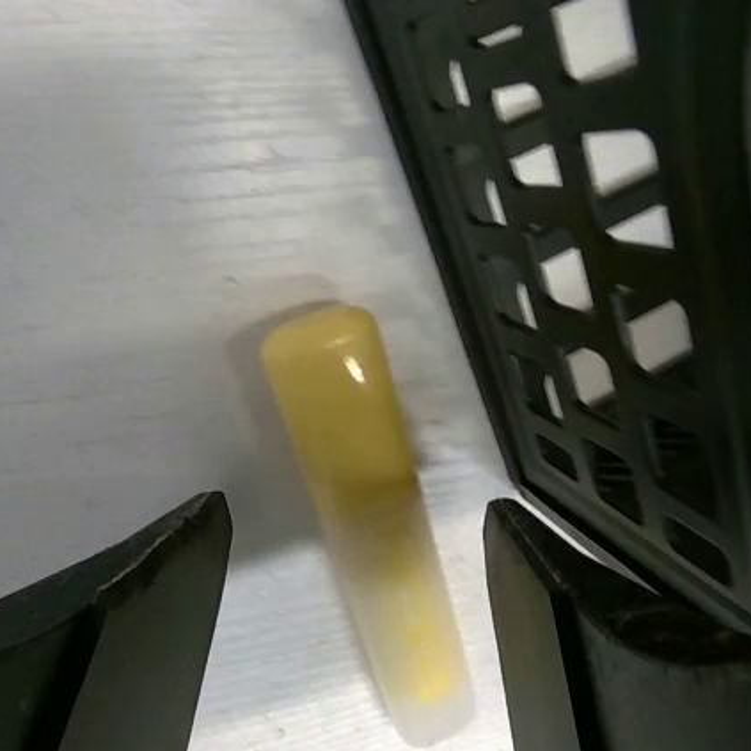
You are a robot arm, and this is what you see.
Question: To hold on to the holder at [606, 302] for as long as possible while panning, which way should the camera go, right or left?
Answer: right

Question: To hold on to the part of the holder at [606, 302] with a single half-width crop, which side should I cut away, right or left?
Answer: left

